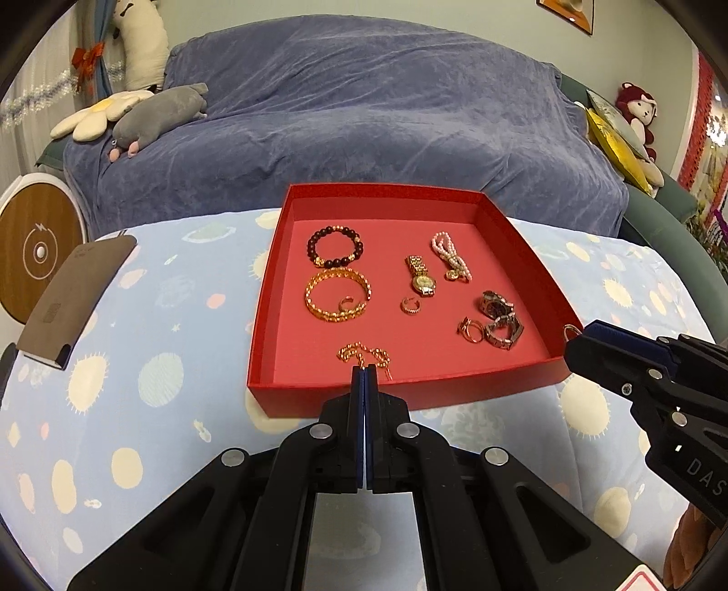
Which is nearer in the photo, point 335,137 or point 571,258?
point 571,258

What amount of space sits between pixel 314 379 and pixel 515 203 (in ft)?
2.79

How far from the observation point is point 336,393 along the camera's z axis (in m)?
0.14

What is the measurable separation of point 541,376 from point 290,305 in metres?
0.21

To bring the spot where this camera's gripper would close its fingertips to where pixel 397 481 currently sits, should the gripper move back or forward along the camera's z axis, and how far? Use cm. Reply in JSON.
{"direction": "back", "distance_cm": 6.5}

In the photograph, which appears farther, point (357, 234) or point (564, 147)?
point (564, 147)

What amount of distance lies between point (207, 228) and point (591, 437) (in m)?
0.47

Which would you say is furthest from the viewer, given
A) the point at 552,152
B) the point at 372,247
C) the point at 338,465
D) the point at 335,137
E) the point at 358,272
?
the point at 552,152

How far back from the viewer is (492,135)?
0.77m

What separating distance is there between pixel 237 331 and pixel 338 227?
16.2 centimetres

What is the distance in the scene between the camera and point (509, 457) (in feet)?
0.20

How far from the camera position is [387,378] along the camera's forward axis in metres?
0.20

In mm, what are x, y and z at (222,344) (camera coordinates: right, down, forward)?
(-114, 31, 204)

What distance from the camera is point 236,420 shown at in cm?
16.5

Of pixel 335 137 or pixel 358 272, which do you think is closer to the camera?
pixel 358 272

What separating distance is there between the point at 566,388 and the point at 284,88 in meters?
1.22

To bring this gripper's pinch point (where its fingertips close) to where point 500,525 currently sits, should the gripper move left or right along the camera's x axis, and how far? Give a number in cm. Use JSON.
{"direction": "right", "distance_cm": 3.1}

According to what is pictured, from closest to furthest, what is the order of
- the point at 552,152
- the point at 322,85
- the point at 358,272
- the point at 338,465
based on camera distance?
the point at 338,465
the point at 358,272
the point at 552,152
the point at 322,85

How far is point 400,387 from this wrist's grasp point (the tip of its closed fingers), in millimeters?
26

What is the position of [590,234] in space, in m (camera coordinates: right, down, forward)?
(0.420, -0.133, 0.391)

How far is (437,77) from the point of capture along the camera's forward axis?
2.739 feet

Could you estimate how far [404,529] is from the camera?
0.12m

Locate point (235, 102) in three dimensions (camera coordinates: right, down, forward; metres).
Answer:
(-0.529, -0.828, 0.840)

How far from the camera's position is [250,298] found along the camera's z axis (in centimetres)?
23.8

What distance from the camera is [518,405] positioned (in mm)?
183

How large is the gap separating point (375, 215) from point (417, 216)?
52 mm

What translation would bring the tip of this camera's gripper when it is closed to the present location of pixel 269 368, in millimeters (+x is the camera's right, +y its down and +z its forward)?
(-64, 7, 46)
